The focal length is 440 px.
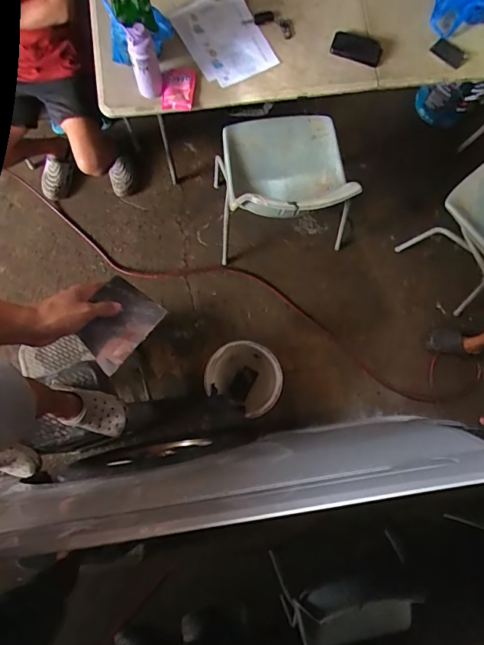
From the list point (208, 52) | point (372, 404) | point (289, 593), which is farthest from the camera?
point (372, 404)

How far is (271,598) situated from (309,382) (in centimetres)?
109.7

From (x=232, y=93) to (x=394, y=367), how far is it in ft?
4.346

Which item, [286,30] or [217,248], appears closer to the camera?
[286,30]

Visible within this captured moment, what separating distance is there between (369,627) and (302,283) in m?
1.364

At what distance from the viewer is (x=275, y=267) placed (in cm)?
200.7

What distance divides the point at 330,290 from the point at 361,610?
4.371 feet

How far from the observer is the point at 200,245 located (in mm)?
2056

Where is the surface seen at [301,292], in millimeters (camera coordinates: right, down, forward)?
(269, -137, 2013)

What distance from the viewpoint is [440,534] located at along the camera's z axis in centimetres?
107.0

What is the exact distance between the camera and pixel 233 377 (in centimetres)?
186.5

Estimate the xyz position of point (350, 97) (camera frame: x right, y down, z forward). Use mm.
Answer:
(357, -740, 1451)

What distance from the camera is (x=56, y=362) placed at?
5.556 ft

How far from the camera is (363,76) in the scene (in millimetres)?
1378

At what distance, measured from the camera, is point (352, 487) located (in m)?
0.773

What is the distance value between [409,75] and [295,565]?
1.442 m

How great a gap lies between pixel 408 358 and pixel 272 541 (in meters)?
1.232

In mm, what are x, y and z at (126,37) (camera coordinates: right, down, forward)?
(-319, -785, 1219)

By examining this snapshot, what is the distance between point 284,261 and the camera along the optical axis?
202.2 cm

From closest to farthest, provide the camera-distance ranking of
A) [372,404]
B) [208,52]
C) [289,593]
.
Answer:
[289,593], [208,52], [372,404]

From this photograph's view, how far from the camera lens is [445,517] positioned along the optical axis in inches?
42.11

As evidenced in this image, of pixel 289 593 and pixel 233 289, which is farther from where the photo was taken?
pixel 233 289

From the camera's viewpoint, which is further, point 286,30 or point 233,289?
point 233,289
